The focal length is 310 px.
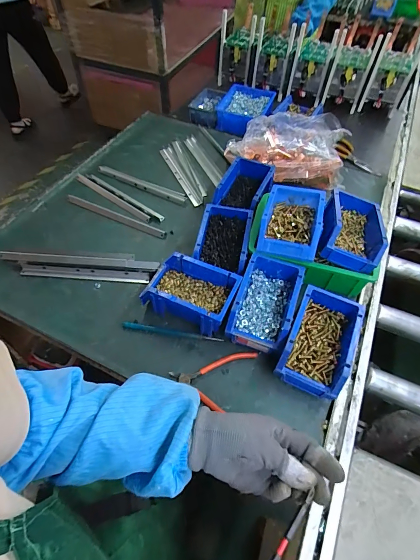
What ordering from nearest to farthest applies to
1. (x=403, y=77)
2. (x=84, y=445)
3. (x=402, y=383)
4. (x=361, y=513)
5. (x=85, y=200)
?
(x=84, y=445), (x=361, y=513), (x=402, y=383), (x=85, y=200), (x=403, y=77)

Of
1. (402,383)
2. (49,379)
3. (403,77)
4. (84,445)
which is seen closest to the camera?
(84,445)

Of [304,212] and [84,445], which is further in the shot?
[304,212]

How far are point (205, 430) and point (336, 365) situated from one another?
272mm

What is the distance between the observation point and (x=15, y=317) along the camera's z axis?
1.872ft

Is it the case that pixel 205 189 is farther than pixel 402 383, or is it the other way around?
pixel 205 189

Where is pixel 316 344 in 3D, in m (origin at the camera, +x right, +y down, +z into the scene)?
(0.180, 0.108, 0.526)

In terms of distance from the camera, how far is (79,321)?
1.901 feet

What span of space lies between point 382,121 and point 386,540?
112.3 centimetres

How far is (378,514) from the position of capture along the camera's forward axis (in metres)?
0.437

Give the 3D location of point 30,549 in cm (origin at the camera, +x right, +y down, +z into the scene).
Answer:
(-10.5, 15.8, 18.3)

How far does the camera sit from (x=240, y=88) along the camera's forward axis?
105.7 centimetres

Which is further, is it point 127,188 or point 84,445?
point 127,188

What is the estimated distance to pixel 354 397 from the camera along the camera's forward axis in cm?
52.8

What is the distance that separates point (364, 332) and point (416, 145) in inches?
28.98

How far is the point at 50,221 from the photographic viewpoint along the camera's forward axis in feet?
2.459

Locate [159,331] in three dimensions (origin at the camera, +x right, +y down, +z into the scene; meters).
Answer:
(-0.092, 0.094, 0.565)

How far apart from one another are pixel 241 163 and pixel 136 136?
0.396 m

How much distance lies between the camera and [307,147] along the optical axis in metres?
0.780

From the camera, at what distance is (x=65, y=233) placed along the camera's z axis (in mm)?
725

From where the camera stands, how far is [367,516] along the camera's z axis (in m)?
0.435

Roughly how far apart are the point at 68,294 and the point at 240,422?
44.5cm

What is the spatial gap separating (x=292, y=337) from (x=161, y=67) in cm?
182.6
